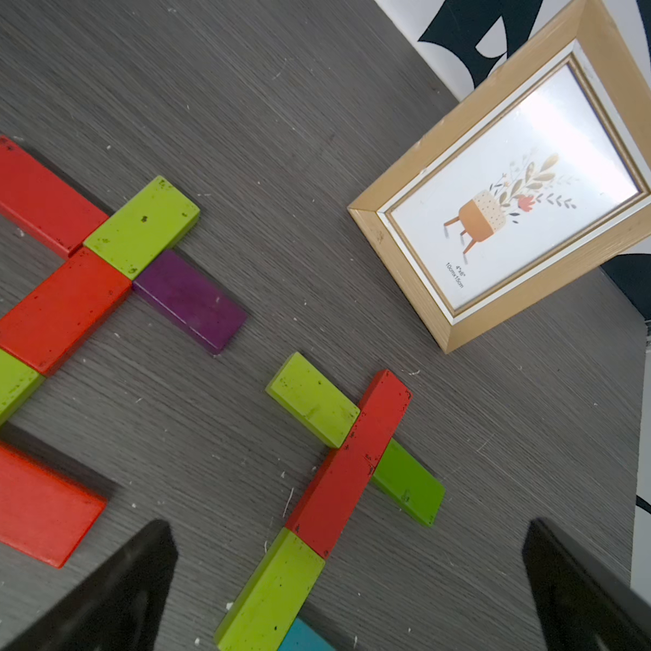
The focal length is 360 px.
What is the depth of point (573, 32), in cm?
21.8
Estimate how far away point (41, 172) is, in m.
0.193
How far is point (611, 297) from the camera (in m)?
0.495
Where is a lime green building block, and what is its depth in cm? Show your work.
Location: (254, 627)
Opposite edges: (246, 584), (295, 616)
Apparent size = sqrt((295 - 246)^2 + (616 - 584)^2) = 59 px
True size: about 3.3 cm
Distance from the camera = focal length * true size / apparent size = 360 * 3.3 / 59 = 20.1 cm
